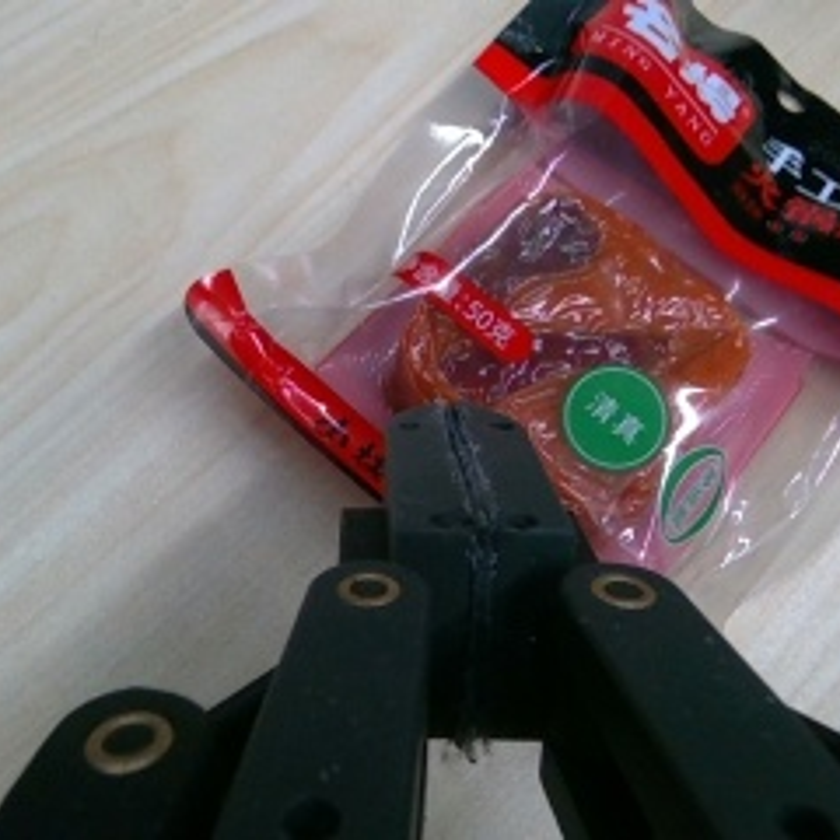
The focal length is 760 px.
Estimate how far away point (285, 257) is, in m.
0.16
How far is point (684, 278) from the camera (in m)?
0.14
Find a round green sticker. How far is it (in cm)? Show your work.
Location: (614, 414)
Edge pixels: (616, 365), (616, 467)
Apparent size = 467 - 365 = 102 px
Real size ≈ 1.8 cm
Distance from the camera = focal length · real size / apparent size = 760 · 1.8 / 102 = 13.4 cm
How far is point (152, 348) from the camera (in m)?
0.15
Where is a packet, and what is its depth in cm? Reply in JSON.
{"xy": [642, 260], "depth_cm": 14.5}
